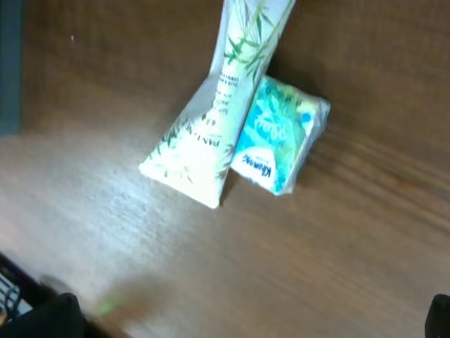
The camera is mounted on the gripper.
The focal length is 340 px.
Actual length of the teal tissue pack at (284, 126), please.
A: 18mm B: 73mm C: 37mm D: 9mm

B

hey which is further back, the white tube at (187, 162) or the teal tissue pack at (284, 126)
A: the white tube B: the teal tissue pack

A

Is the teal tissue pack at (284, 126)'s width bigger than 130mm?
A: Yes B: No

B

